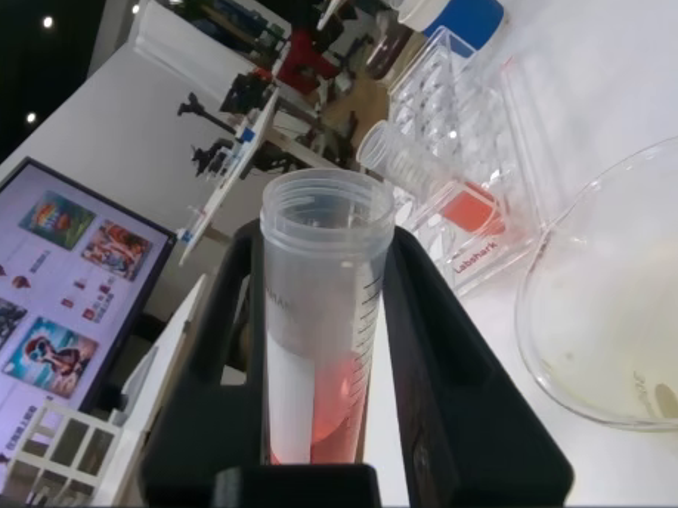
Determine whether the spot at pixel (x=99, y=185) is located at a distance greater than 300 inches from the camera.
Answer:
Nope.
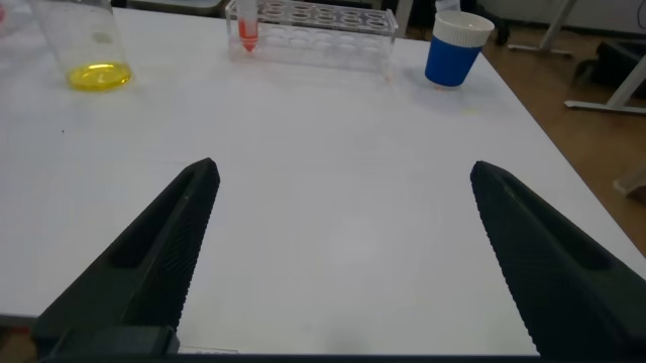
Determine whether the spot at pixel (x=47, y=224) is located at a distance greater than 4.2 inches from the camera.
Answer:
Yep.
